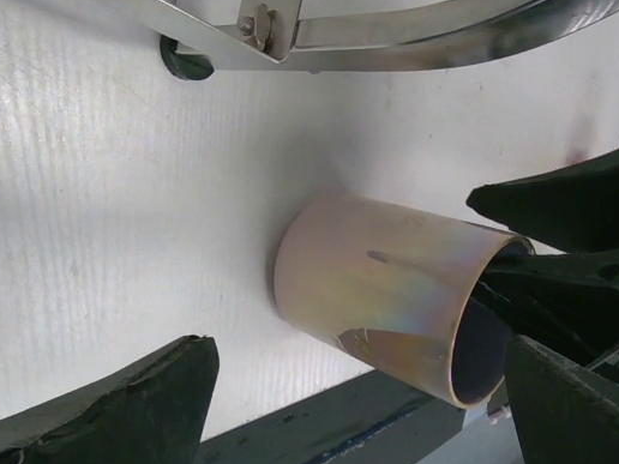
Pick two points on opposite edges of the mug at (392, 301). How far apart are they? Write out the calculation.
True size ≈ 7.8 cm
Edges: (377, 368), (414, 210)
Size in the image = √((414 - 377)² + (368 - 210)²) = 162 px
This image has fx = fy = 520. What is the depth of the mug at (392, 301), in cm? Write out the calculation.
Distance from the camera = focal length · true size / size in the image = 520 · 7.8 / 162 = 25.0 cm
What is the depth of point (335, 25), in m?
0.15
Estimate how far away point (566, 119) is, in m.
0.54
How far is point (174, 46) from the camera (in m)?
0.20
